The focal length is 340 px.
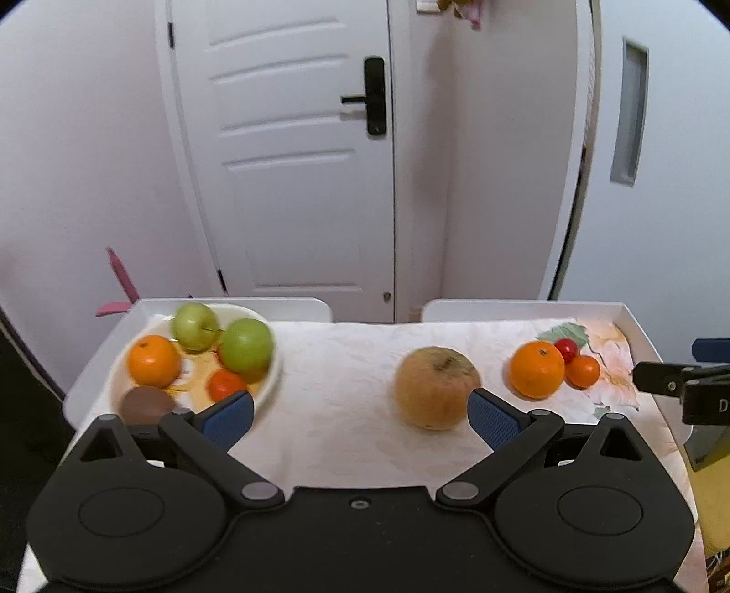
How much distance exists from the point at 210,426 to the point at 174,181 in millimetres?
1333

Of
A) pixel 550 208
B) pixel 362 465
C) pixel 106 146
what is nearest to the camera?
pixel 362 465

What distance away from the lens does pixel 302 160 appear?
3.653 ft

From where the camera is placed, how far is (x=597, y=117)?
281mm

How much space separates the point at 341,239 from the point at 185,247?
0.645m

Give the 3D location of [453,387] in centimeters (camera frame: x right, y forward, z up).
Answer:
(7.0, 25.2, -5.5)

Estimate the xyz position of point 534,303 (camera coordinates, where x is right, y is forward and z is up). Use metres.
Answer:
(0.204, 0.367, 0.015)

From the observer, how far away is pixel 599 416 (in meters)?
0.276

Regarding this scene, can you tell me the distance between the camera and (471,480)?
0.064m

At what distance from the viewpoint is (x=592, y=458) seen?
63 mm

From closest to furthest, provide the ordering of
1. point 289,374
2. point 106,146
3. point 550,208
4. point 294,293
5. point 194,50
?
point 289,374 → point 550,208 → point 106,146 → point 194,50 → point 294,293

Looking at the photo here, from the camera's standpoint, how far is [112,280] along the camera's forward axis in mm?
837

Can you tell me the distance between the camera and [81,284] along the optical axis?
27.77 inches

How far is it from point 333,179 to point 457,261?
1.714 feet

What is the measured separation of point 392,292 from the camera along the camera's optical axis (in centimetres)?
144.7

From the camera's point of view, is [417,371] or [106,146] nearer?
[417,371]

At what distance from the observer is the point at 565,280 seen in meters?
0.429

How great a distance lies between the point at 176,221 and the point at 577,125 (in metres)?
1.320

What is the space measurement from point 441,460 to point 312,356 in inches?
6.94

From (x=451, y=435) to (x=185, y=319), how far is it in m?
0.299

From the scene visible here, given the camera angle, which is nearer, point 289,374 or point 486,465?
point 486,465

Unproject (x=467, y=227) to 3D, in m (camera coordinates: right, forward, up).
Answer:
(0.296, 0.897, 0.244)

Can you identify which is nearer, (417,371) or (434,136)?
(417,371)
